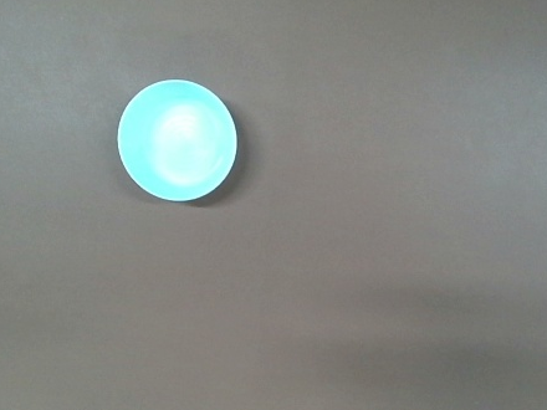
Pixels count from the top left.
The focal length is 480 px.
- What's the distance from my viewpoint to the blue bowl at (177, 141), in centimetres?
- Its depth is about 52.1 cm.
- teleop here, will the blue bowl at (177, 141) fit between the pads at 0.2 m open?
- Yes.
